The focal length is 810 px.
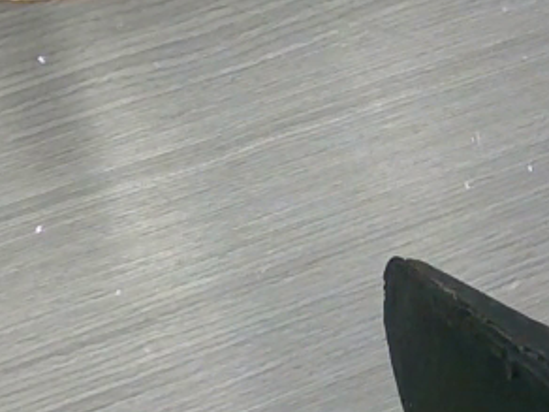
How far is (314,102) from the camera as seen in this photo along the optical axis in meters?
0.377

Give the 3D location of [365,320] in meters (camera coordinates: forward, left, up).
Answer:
(0.402, -0.042, -0.054)

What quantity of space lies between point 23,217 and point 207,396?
12.0cm

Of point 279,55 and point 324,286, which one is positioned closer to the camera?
point 279,55

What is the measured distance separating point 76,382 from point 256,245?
0.103 meters

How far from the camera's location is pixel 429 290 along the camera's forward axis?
131mm

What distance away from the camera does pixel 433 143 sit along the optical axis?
0.399 m

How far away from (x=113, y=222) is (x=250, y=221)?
0.063 meters

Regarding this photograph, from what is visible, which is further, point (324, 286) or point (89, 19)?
point (324, 286)

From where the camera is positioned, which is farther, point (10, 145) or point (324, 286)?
point (324, 286)

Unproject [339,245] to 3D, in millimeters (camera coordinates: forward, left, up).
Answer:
(391, -29, -18)

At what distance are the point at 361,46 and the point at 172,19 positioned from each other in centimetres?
9.0

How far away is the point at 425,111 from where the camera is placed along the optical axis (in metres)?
0.395

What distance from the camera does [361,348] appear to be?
40.3 cm

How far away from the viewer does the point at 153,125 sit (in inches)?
13.92

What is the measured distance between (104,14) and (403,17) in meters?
0.139

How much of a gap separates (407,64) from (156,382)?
0.187 m

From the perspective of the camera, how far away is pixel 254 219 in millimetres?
375

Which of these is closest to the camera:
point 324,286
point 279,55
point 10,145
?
point 10,145

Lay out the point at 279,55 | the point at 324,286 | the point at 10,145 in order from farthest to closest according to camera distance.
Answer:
the point at 324,286 > the point at 279,55 > the point at 10,145

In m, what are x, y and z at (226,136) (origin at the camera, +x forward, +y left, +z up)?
(0.366, 0.022, 0.031)

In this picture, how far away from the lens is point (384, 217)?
1.301 ft

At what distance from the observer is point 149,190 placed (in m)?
0.357
